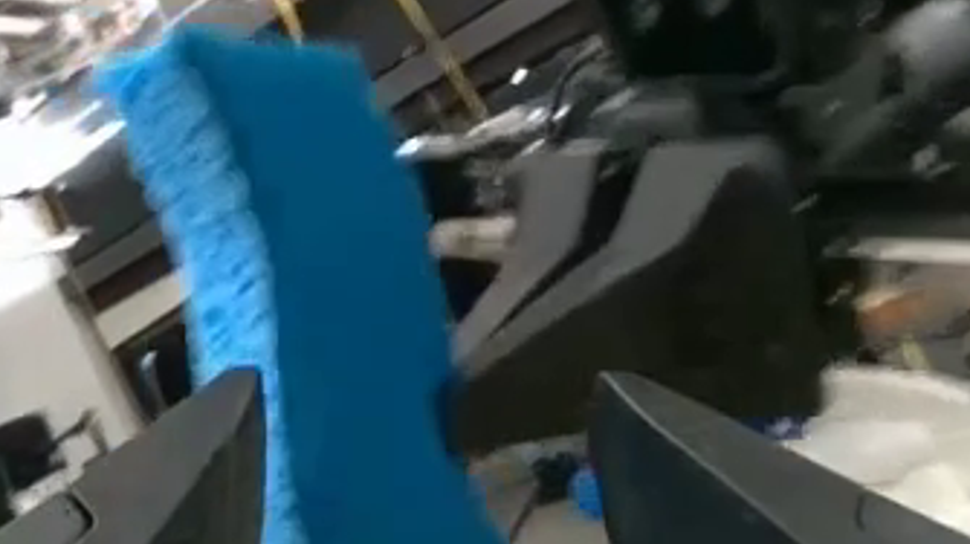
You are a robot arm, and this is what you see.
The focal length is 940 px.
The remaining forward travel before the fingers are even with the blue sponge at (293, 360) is 25 mm.
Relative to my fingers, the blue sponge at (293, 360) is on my left.
